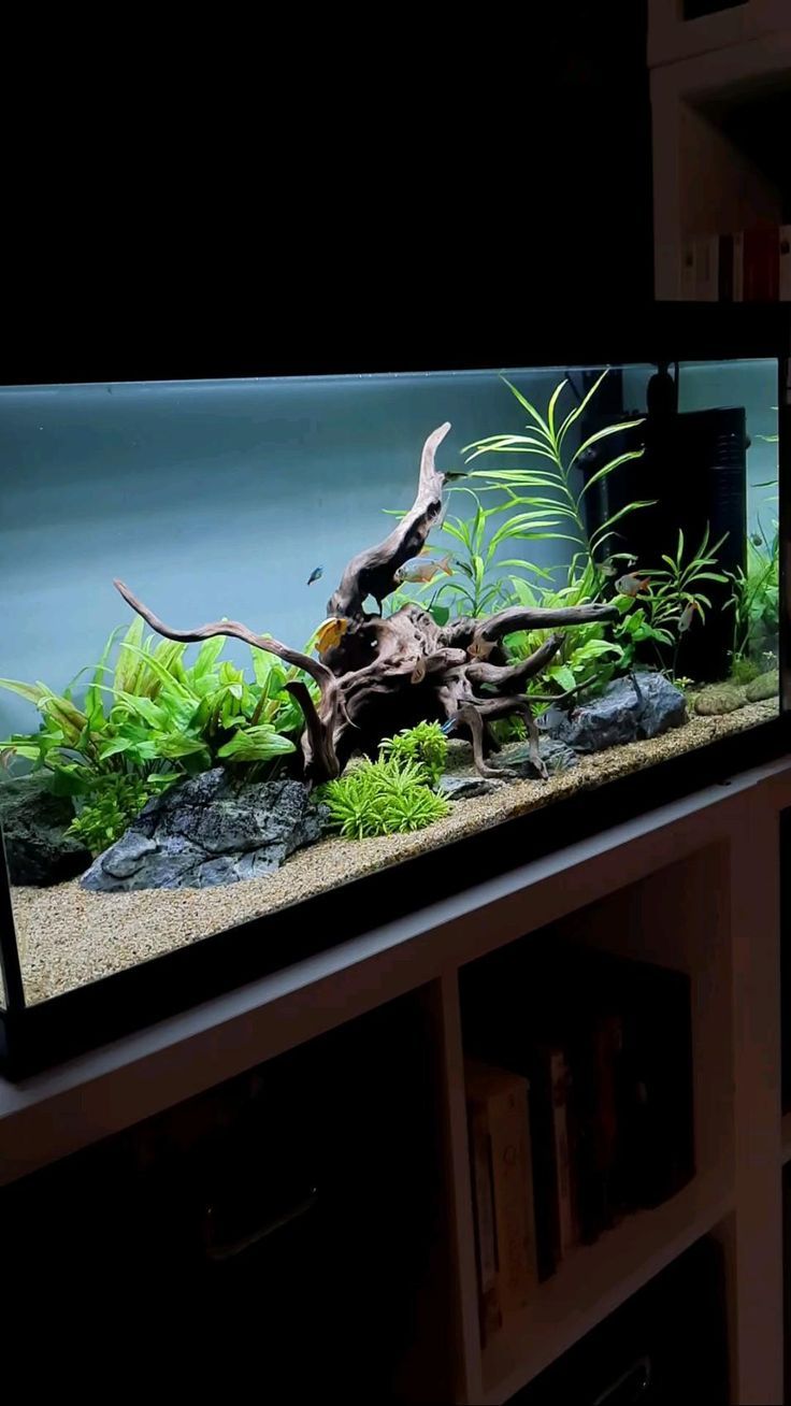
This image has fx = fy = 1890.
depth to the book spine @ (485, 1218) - 1.6 m
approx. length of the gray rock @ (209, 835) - 0.2 m
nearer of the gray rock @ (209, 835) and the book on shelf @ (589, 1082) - the gray rock
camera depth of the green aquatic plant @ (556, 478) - 1.6 m
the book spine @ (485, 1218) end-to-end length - 0.2 m
